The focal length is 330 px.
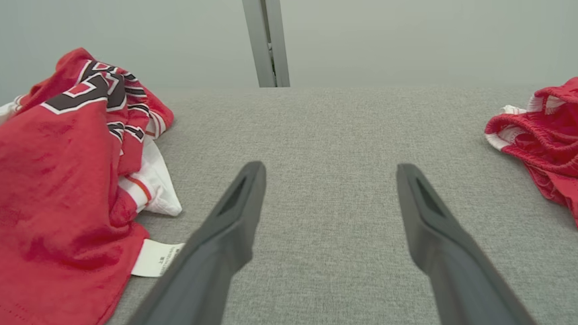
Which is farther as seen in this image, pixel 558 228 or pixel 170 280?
pixel 558 228

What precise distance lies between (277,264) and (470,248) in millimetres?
169

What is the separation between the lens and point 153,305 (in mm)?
66

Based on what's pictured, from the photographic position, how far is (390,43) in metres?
0.702

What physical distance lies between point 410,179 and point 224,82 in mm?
779

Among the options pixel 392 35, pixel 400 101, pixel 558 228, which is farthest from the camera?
pixel 392 35

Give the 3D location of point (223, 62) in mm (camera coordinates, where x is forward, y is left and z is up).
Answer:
(791, 155, 240)

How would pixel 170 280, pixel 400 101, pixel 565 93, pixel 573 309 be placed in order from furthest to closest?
pixel 400 101
pixel 565 93
pixel 573 309
pixel 170 280

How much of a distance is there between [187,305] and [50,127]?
0.815 feet

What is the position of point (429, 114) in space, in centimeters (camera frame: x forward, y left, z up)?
(35.6, -15.8, 5.4)

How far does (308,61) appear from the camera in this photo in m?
0.758

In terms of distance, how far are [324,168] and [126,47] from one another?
72.1cm

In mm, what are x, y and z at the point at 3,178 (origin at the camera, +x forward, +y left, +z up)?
(245, 202, -11)

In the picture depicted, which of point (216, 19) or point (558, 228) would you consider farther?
point (216, 19)

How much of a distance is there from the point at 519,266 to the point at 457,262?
0.569ft

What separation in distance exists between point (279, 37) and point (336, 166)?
529mm

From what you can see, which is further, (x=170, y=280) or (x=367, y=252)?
(x=367, y=252)

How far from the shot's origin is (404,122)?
13.56 inches

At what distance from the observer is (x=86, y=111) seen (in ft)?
0.847

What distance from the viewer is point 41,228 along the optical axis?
0.233 meters

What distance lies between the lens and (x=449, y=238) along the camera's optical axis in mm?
75

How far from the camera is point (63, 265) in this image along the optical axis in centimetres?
23.3

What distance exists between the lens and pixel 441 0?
632mm
